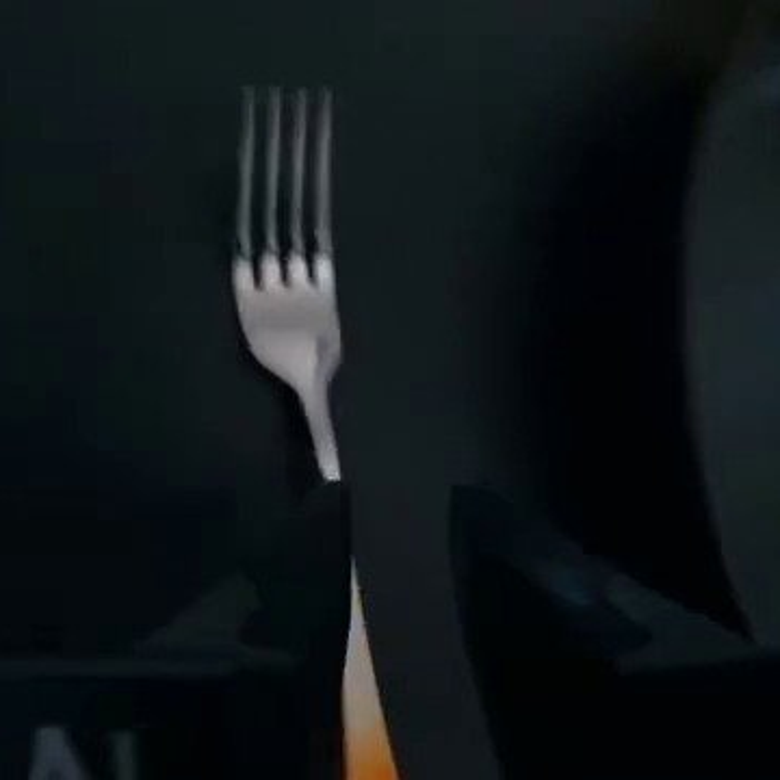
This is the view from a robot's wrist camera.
Find a fork and give the pixel. Answer: <289, 258>
